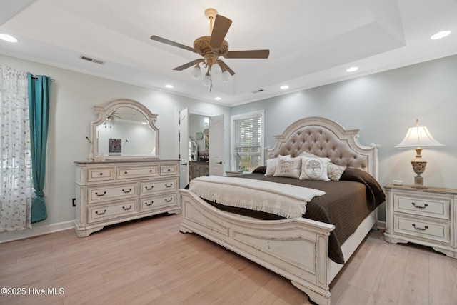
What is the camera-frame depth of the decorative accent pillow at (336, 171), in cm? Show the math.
Edge pixels: (327, 168), (346, 168)
Physical size across the view ≈ 27.8 cm
Size in the image = 346 - 327 = 19 px
Focal length ≈ 200 px
Distance = focal length · physical size / size in the image = 200 · 27.8 / 19 = 292.6 cm
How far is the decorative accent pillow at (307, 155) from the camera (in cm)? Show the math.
Edge pixels: (299, 155), (318, 156)
Physical size across the view ≈ 34.3 cm
Size in the image = √((318 - 299)² + (156 - 155)²) = 19 px
Distance = focal length · physical size / size in the image = 200 · 34.3 / 19 = 361.1 cm
